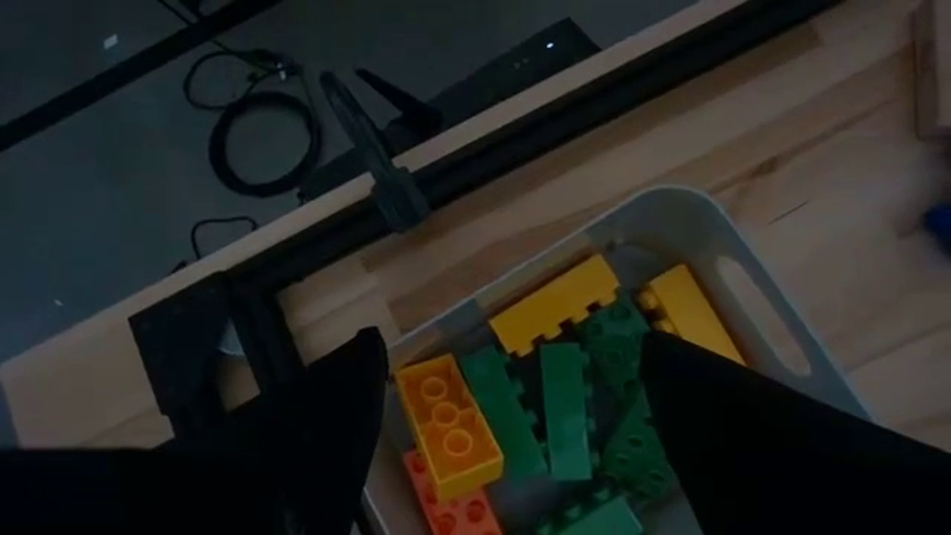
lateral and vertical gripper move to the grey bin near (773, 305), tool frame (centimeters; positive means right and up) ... (10.4, -2.0)
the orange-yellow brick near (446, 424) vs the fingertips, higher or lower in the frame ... lower
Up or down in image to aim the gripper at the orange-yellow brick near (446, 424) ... down
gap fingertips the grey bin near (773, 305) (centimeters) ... 12.9
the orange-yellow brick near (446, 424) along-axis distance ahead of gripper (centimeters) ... 8.8
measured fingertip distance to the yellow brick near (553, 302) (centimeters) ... 12.6
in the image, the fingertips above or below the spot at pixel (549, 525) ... above
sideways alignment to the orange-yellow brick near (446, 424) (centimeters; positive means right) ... -2.5
